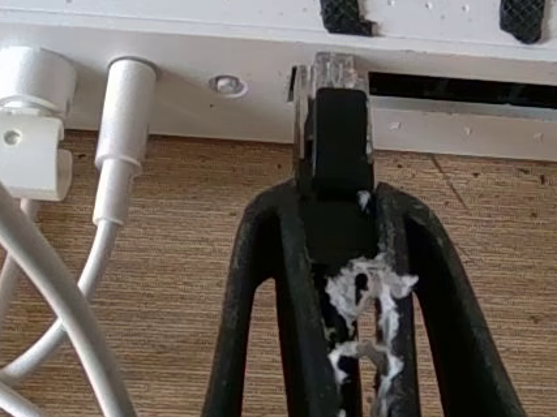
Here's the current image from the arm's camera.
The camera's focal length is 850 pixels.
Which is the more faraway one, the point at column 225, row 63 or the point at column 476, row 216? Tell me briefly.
the point at column 476, row 216
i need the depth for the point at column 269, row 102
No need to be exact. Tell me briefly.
I'd estimate 6 inches.
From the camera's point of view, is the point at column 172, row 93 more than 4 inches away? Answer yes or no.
yes
